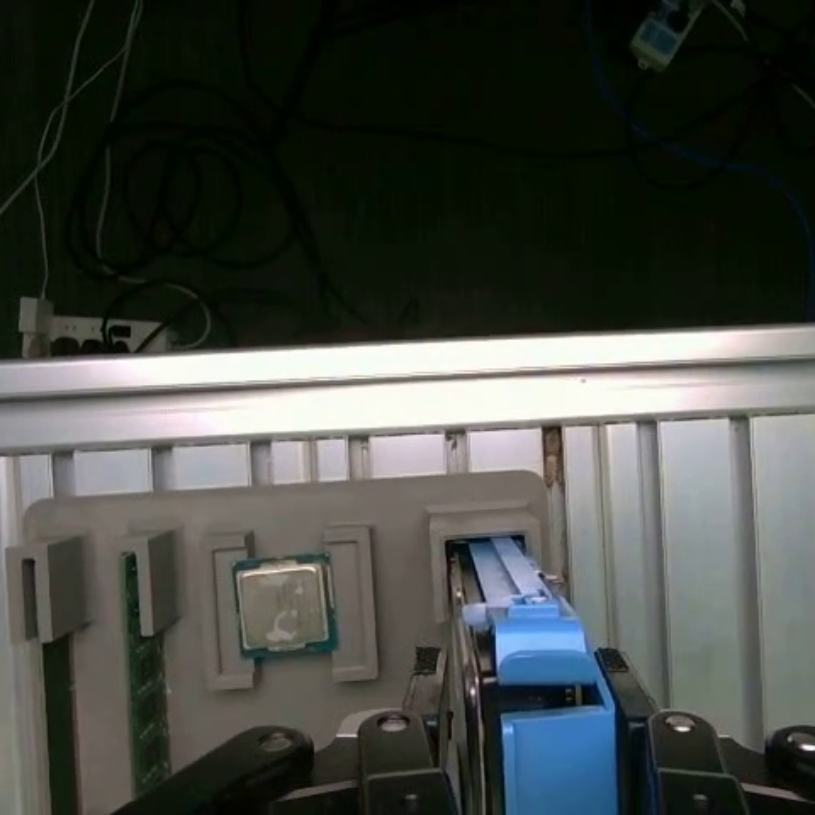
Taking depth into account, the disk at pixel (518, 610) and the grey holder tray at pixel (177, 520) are 17.4 cm apart.
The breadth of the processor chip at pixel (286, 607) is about 3.6 cm.
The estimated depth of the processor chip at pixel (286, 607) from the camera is 25.2 cm.
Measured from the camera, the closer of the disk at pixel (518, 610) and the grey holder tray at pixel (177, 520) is the disk.
